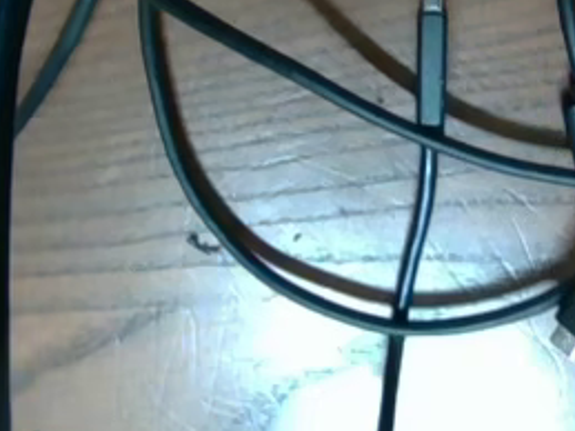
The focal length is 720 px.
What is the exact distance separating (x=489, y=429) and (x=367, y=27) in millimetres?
123

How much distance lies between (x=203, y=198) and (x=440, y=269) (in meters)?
0.069

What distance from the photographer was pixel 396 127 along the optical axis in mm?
174

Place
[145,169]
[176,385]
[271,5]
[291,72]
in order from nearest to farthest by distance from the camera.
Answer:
[291,72] < [271,5] < [145,169] < [176,385]

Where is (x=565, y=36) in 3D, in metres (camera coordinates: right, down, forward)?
(0.069, -0.044, 0.173)

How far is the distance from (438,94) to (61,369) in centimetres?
14.6

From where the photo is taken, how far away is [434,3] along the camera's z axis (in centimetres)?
17.3

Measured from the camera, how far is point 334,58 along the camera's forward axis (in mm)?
186

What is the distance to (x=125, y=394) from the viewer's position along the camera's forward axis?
233 mm

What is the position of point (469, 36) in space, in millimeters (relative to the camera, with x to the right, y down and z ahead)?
(46, -45, 178)

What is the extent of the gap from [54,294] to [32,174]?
1.51 inches

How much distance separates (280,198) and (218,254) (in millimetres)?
26

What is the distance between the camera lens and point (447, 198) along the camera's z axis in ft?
0.635

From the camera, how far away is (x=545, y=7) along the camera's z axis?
17.3 cm

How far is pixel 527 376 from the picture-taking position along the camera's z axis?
0.207m

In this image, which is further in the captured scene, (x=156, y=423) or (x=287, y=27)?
(x=156, y=423)

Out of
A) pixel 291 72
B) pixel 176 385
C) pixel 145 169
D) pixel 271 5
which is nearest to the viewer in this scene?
pixel 291 72

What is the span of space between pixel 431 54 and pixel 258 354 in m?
0.103

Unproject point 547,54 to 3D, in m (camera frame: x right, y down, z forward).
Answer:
(0.066, -0.041, 0.176)

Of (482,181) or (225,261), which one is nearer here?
(482,181)

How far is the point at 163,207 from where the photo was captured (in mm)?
209

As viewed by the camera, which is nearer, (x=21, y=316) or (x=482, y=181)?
(x=482, y=181)

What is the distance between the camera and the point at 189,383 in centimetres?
22.8
